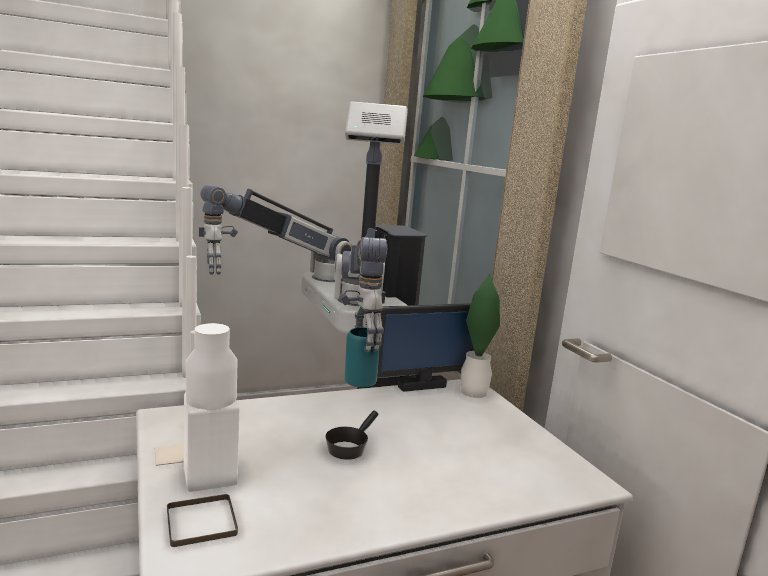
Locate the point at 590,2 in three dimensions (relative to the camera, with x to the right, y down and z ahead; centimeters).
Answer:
(74.2, -102.6, 210.5)

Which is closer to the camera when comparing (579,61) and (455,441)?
(455,441)

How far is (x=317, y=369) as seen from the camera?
3676 mm

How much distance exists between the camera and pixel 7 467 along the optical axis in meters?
1.721

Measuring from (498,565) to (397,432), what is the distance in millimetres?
494

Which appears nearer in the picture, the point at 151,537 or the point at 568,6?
the point at 151,537

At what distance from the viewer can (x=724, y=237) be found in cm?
149.2

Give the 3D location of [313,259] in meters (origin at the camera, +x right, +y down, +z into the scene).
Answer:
(-0.296, -0.120, 2.464)

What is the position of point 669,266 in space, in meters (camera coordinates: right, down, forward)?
(0.802, -0.060, 1.647)

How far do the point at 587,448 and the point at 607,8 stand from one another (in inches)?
59.47

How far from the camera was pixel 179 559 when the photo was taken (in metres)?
1.193

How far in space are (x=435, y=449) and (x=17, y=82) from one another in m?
1.958

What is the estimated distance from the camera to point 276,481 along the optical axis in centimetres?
148.5

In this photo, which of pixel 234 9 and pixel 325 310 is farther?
pixel 234 9

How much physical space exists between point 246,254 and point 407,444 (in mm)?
1916

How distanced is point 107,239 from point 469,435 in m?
1.400

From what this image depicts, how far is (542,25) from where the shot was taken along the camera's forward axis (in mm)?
2075

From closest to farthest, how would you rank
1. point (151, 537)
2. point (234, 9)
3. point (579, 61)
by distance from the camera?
1. point (151, 537)
2. point (579, 61)
3. point (234, 9)

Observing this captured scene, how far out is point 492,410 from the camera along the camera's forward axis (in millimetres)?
1993

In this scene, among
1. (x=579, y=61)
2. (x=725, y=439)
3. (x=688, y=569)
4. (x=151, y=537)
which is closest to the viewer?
(x=151, y=537)

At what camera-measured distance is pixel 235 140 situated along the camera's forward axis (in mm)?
3130

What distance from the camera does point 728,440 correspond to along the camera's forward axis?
1.493 metres

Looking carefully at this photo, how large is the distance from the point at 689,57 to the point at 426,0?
1870 millimetres
